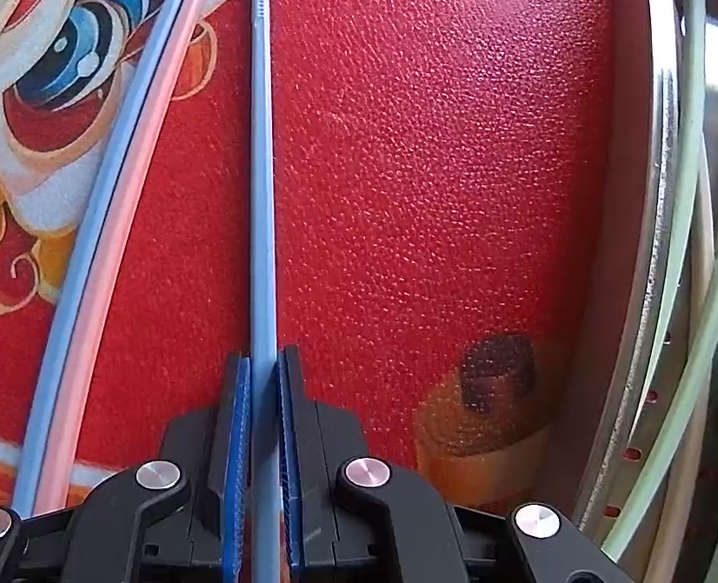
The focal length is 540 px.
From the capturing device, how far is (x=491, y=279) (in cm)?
13.4

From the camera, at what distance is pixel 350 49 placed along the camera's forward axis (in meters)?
0.14

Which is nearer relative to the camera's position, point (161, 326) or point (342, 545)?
point (342, 545)

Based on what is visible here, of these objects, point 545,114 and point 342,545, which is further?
point 545,114

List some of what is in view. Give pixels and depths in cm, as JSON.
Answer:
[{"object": "steel utensil tray", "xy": [654, 154], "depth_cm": 9.6}, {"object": "red printed mat", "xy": [445, 58], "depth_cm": 14.2}, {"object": "blue chopstick", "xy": [262, 188], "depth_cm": 13.3}]

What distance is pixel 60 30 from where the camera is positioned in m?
0.14

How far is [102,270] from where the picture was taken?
0.420 feet

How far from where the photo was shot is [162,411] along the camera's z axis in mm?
129

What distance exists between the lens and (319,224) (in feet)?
0.44

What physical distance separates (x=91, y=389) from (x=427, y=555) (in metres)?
0.10

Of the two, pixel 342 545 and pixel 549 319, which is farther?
pixel 549 319

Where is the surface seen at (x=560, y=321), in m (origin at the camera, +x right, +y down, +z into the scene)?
(0.052, 0.008, 0.132)

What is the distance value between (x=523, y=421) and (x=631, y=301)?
0.158 ft

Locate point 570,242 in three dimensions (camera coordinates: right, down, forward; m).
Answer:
(0.057, -0.012, 0.135)

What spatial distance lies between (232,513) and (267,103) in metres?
0.10

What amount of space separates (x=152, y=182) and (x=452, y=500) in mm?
115

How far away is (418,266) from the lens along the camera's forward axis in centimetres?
13.4

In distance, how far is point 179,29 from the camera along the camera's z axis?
13.9 centimetres
